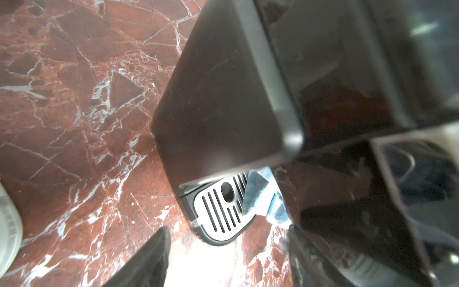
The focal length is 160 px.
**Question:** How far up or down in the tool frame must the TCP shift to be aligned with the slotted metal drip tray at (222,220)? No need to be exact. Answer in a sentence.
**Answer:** The up/down offset of the slotted metal drip tray at (222,220) from the tool axis, in the gripper's own frame, is 10 cm down.

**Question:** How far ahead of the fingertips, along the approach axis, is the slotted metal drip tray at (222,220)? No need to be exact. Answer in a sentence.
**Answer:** In the gripper's forward direction, the gap from the tips to the slotted metal drip tray at (222,220) measures 9 cm.

